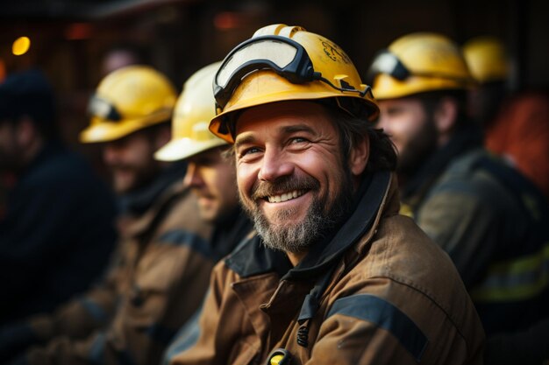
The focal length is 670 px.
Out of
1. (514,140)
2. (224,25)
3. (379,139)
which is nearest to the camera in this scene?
(379,139)

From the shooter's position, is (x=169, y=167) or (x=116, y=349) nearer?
(x=116, y=349)

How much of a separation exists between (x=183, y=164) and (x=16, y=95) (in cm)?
180

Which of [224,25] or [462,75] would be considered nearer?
[462,75]

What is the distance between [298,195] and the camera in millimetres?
2395

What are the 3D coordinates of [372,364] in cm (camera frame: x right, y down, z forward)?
(28, 52, 189)

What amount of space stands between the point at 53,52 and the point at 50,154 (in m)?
3.31

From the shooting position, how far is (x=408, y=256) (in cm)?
210

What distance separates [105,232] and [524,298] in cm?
323

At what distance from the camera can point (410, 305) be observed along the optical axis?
1983 mm

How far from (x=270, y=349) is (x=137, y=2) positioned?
5790 millimetres

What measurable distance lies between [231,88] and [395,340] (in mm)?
1061

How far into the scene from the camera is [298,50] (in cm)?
228

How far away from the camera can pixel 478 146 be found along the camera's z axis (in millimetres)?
4219

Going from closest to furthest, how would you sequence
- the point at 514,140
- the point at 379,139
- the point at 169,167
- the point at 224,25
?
the point at 379,139 → the point at 169,167 → the point at 514,140 → the point at 224,25

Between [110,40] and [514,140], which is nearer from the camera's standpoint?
[514,140]

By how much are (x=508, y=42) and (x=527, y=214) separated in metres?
2.38

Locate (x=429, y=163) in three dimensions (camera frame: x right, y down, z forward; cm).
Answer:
(93, -12, 399)

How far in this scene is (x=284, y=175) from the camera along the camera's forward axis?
2.36 metres

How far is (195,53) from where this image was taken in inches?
278

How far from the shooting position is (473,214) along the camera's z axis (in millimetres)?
3389

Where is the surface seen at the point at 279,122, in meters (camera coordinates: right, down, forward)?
(0.02, -0.21, 2.36)

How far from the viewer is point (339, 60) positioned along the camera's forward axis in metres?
2.46
